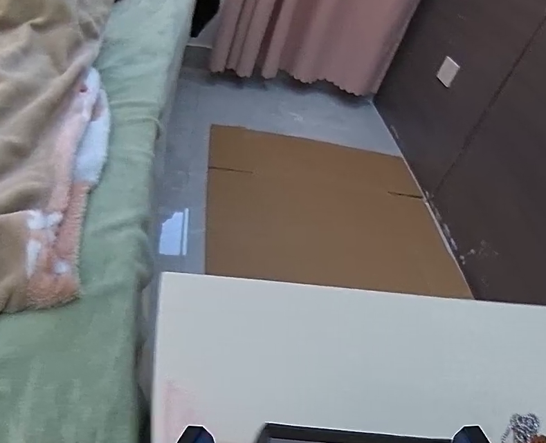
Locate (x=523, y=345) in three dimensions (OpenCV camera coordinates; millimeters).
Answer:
(231, 107, 333)

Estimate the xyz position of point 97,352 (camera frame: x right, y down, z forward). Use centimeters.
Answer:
(-11.5, 7.7, 24.9)

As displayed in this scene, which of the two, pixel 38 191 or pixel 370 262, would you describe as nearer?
pixel 38 191

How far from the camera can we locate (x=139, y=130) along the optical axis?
458 millimetres

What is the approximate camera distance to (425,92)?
1.405 metres

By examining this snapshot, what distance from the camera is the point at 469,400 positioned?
27.7cm

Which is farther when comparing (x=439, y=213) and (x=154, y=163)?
(x=439, y=213)

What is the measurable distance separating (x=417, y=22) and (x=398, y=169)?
648mm

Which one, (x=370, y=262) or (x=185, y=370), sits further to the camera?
(x=370, y=262)

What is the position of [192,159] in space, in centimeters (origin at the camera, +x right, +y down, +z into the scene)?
(-22.7, -17.9, 118.8)

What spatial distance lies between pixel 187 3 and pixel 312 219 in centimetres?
63.7

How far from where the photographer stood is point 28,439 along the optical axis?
19.2 centimetres

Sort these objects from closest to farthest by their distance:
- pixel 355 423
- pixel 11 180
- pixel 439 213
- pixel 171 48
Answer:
pixel 355 423 < pixel 11 180 < pixel 171 48 < pixel 439 213

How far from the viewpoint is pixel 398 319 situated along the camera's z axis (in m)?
0.321

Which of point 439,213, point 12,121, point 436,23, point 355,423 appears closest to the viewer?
point 355,423

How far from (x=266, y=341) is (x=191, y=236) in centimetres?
71.7

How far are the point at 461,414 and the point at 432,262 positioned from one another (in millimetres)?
877

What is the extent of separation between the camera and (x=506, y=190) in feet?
3.195

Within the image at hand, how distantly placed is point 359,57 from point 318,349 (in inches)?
60.04

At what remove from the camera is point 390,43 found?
154.1 cm

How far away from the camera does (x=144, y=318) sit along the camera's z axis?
0.972 ft

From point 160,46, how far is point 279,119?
33.76 inches

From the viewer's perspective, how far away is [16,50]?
1.252 ft
